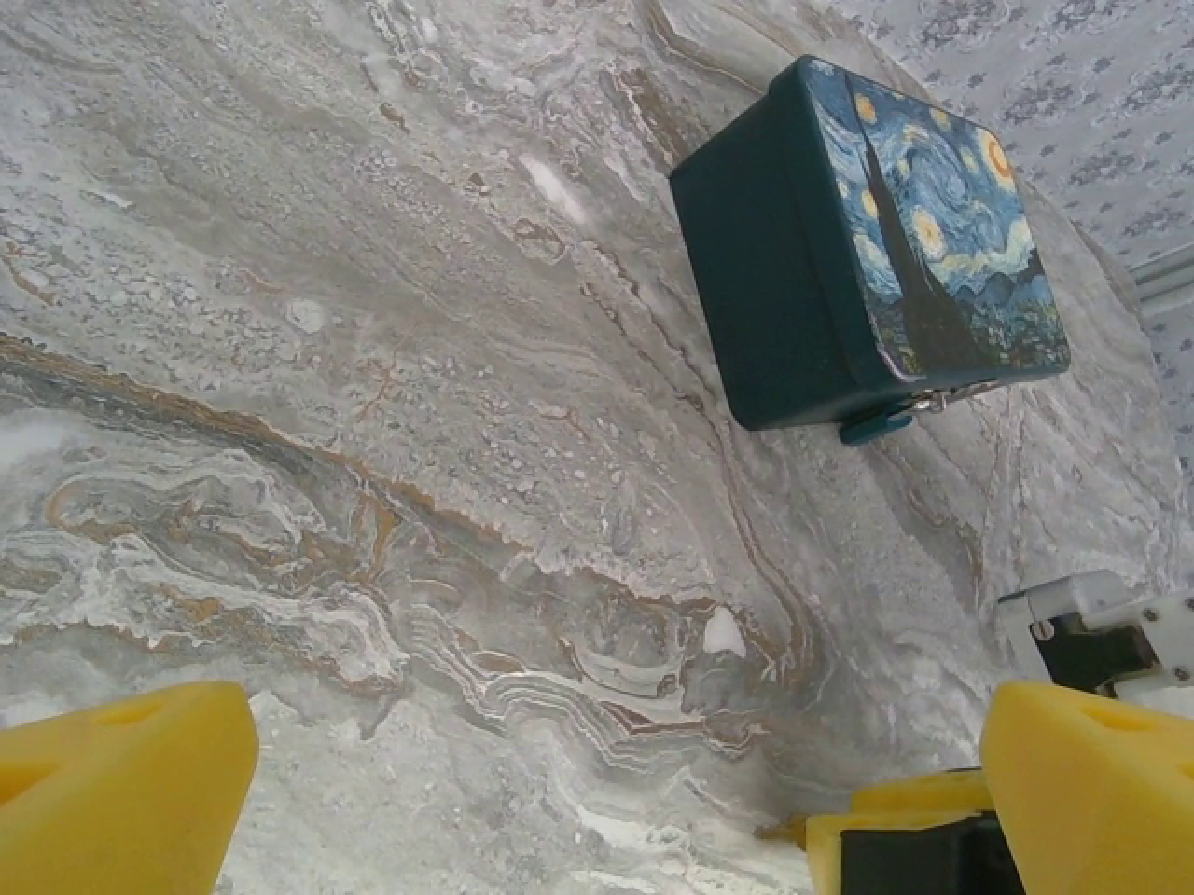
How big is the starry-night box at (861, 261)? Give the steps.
Real size ≈ 15.3 cm
Opposite edges: (795, 63), (911, 411)
Size in pixels = √((911 − 795)² + (411 − 63)²) = 367 px
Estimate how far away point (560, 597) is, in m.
0.23
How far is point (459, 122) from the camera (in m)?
0.26
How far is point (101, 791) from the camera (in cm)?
6.7
